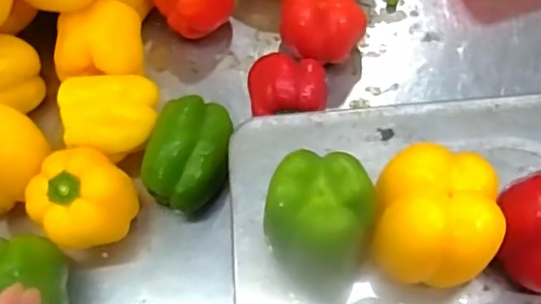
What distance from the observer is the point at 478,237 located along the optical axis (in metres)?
0.382

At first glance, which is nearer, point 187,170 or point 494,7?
point 187,170

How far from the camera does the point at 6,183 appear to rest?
0.550 metres

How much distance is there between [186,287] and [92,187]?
0.413ft

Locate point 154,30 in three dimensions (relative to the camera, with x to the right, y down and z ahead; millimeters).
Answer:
(-128, -135, 686)

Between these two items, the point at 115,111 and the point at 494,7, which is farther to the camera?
the point at 494,7

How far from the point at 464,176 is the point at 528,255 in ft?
0.225

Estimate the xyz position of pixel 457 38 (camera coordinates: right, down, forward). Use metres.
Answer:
(0.201, -0.121, 0.653)

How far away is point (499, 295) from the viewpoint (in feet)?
1.433

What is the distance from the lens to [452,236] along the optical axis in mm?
376

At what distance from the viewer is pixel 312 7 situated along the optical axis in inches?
23.53

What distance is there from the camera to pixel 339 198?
38.5cm

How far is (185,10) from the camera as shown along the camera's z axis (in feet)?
2.048

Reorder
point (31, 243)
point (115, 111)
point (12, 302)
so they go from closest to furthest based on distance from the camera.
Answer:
1. point (12, 302)
2. point (31, 243)
3. point (115, 111)

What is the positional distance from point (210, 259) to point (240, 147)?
131 mm

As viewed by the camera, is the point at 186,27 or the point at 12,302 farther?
the point at 186,27

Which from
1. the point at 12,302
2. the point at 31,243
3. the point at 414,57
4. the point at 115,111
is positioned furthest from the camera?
the point at 414,57

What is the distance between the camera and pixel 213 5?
0.638m

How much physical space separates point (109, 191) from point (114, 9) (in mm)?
187

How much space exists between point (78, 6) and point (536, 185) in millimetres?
431

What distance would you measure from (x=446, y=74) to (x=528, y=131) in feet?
0.540

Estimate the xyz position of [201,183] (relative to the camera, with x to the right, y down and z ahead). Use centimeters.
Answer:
(-6.3, 2.9, 55.9)

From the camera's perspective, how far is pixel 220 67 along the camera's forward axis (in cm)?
66.3
